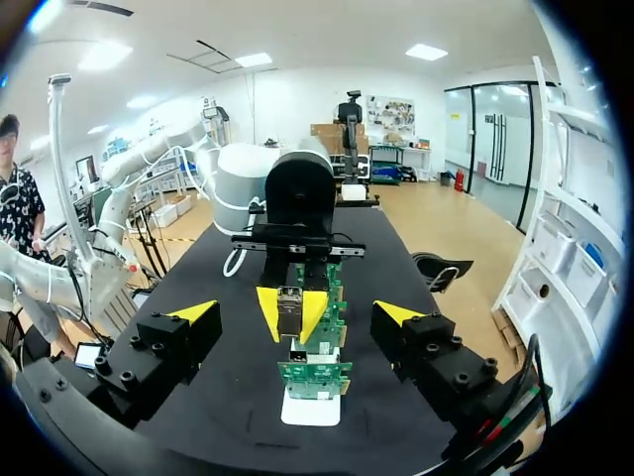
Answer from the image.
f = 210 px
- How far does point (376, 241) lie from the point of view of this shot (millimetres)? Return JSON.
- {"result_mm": 604}
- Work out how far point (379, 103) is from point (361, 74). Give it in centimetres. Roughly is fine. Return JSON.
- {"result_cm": 73}
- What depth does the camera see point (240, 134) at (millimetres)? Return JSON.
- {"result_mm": 3970}
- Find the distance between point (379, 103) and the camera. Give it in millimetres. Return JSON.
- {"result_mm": 3522}
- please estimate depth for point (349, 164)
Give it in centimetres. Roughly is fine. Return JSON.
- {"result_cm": 251}
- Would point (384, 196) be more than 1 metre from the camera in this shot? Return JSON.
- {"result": true}
